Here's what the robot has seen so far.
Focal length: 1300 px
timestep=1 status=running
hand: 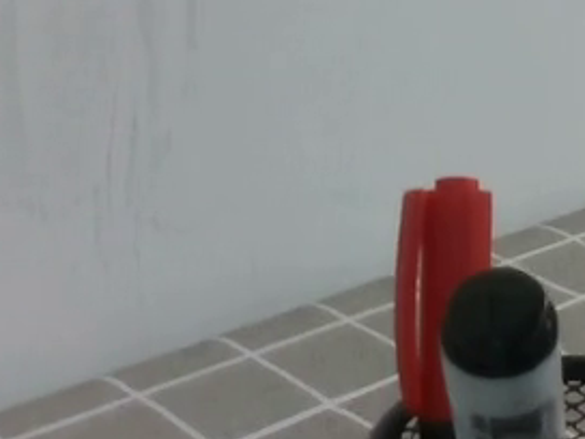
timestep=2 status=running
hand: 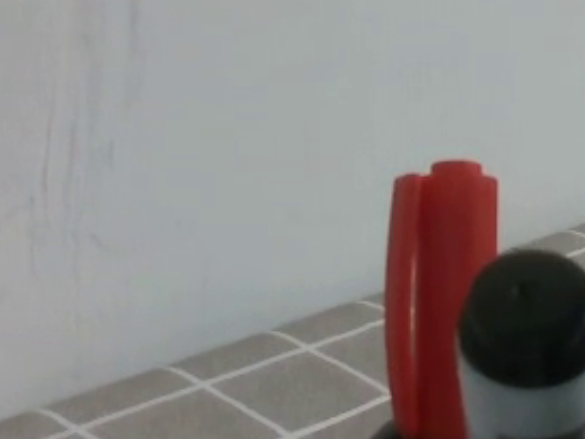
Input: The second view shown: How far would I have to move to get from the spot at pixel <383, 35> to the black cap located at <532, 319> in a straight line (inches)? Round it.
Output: 14
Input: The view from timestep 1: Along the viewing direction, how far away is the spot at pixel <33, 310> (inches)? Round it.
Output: 16
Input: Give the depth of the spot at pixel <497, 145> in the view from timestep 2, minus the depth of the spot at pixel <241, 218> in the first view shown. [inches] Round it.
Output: 3
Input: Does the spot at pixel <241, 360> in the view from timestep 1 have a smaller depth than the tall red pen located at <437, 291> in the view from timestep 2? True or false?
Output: False
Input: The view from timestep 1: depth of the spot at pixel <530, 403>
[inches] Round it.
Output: 6
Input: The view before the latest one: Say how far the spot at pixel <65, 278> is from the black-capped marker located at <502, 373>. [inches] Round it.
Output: 11
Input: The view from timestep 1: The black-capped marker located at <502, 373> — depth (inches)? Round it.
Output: 6
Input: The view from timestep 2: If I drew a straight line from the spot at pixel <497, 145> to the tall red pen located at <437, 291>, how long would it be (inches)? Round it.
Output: 14
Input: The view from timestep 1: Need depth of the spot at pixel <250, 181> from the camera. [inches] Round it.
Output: 18
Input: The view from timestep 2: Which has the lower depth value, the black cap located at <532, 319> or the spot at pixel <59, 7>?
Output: black cap located at <532, 319>
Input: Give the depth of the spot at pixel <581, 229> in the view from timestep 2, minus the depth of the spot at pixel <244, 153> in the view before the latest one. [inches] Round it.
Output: 5
